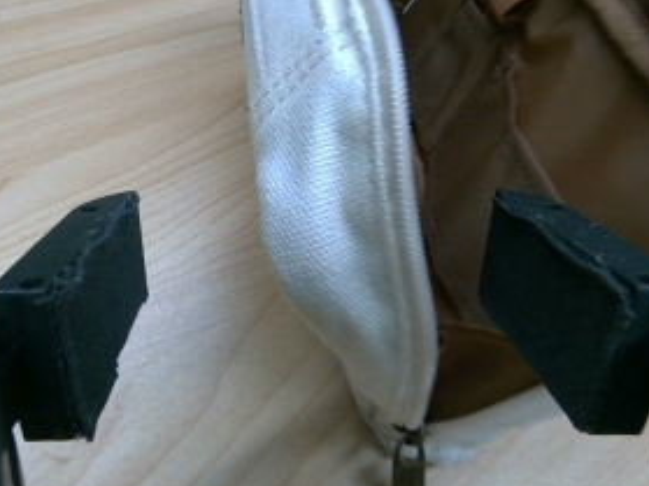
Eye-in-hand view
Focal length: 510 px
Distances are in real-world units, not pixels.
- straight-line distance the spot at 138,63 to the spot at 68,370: 20.5 cm.
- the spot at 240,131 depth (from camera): 22.5 cm.
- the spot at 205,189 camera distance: 20.2 cm.
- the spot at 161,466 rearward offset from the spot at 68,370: 7.1 cm.
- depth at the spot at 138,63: 23.8 cm.
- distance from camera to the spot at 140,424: 14.6 cm.
